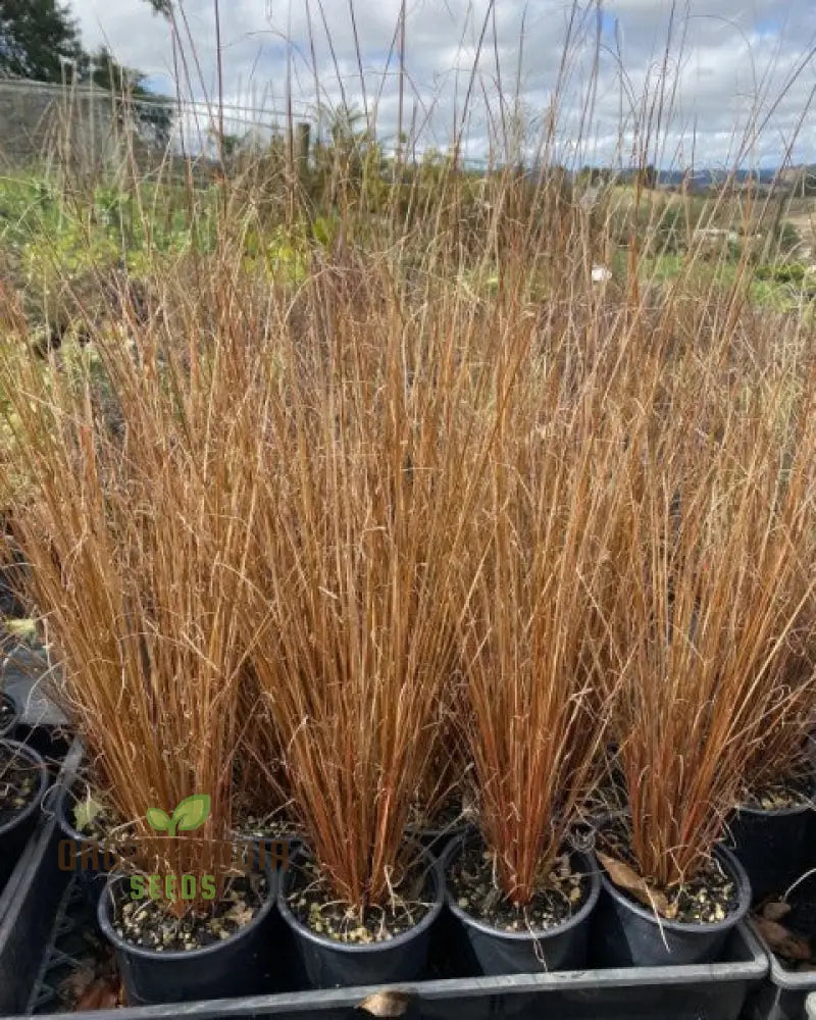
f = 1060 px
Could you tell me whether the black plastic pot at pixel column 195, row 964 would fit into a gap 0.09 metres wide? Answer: no
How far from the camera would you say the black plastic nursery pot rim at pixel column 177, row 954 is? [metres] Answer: 0.820 metres
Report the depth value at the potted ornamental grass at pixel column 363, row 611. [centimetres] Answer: 80.5 centimetres
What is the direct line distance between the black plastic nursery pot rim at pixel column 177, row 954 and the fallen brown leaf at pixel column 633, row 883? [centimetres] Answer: 37.3 centimetres
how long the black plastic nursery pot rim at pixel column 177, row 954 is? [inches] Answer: 5.1 inches
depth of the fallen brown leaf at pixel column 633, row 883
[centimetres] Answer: 88.4 centimetres
